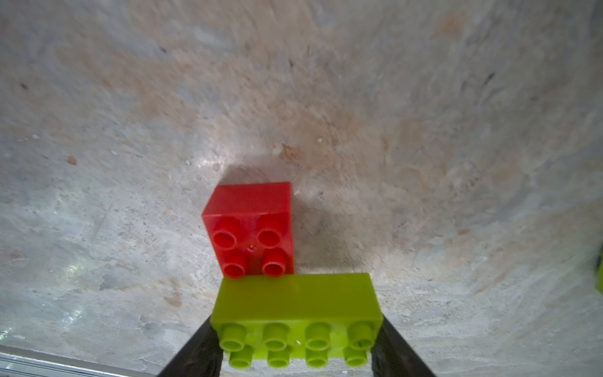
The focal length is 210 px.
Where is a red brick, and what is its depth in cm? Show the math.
Pixel: (251, 228)
Edge pixels: (245, 184), (249, 275)
Apparent size = √((249 − 245)² + (275 − 184)²) = 91 px
True size ≈ 3.4 cm
Depth = focal length × true size / apparent size = 210 × 3.4 / 91 = 7.8 cm
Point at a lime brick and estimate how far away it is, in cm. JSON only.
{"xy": [295, 303], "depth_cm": 7.9}
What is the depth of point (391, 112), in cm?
6.5
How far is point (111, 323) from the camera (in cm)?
13.8
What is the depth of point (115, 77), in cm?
6.2
